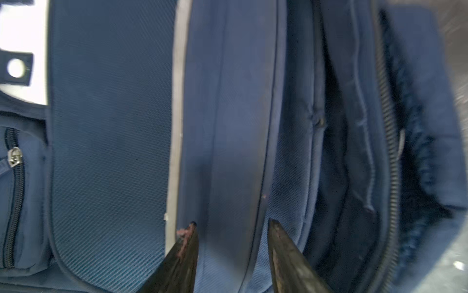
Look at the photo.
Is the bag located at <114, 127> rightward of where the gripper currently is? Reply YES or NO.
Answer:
NO
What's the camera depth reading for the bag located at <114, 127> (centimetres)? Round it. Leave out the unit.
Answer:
11
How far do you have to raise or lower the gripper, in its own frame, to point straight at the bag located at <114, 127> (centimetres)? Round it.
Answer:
up: 4
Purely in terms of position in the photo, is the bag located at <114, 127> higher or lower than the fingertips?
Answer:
higher
